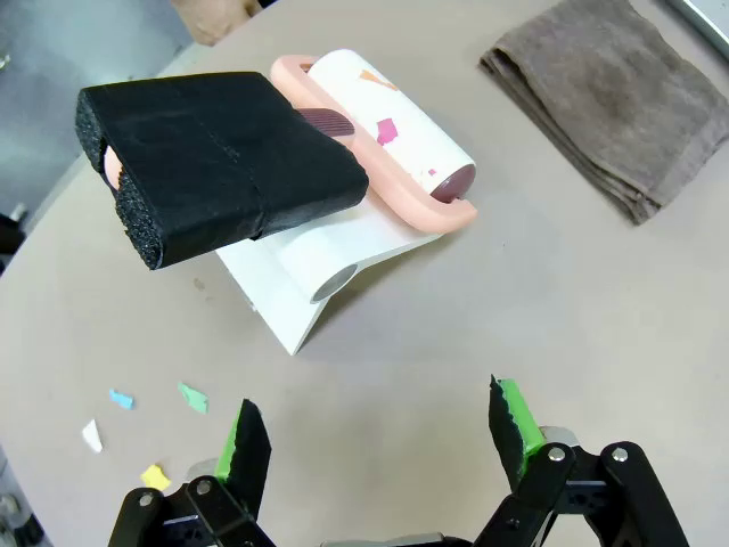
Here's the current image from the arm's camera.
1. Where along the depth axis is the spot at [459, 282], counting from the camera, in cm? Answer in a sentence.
From the lens, the spot at [459, 282] is about 23.8 cm away.
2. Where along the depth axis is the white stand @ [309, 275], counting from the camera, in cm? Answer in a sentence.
Along the camera's viewing axis, the white stand @ [309, 275] is 15.4 cm out.
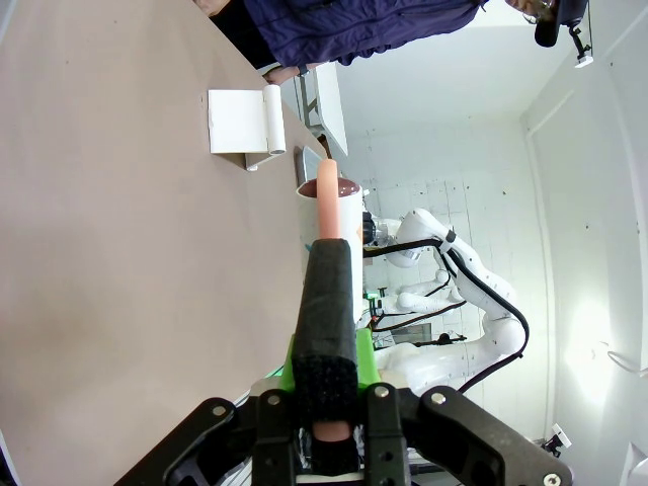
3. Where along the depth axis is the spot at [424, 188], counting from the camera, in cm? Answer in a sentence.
From the lens, the spot at [424, 188] is about 404.7 cm away.
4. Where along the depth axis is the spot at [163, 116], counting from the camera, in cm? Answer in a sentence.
Along the camera's viewing axis, the spot at [163, 116] is 38.1 cm out.
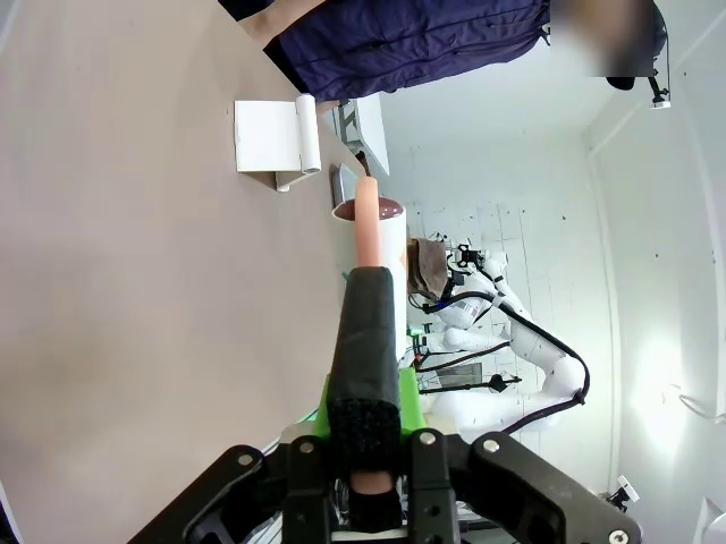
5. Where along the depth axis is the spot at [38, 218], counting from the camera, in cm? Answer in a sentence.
From the lens, the spot at [38, 218] is about 20.7 cm away.
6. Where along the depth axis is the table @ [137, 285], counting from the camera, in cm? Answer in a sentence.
Along the camera's viewing axis, the table @ [137, 285] is 30.6 cm out.
